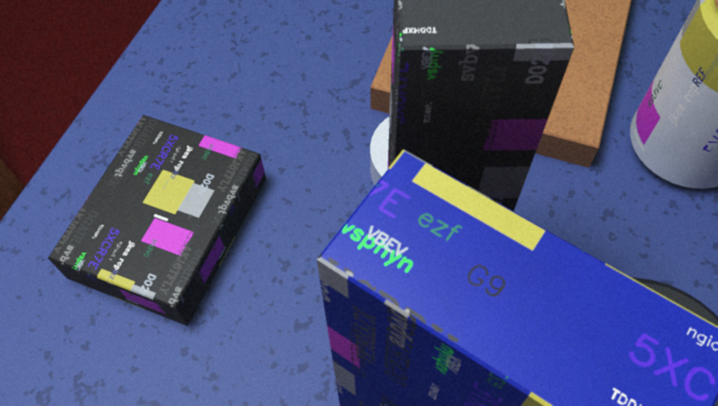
(1) What depth does the camera see the box at 477,86 at? Answer in m. Just the number.
Solution: 0.193
(2) I'd like to know the distance between the point at 71,129 and the box at 477,86. Answer in m. Just the number.
Solution: 0.284
(3) Range to the point at 71,129? Answer in m. Just the number.
Solution: 0.401
